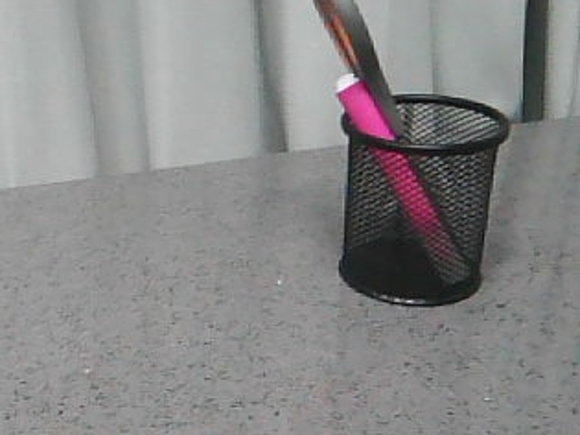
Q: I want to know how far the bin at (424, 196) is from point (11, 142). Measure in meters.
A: 0.305m.
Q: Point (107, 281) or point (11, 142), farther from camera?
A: Point (11, 142).
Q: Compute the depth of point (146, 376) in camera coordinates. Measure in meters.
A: 0.445m.
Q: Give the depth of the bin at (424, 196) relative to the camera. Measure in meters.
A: 0.495m.
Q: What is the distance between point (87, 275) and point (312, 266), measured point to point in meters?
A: 0.137m.
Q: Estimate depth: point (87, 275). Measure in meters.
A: 0.535m.
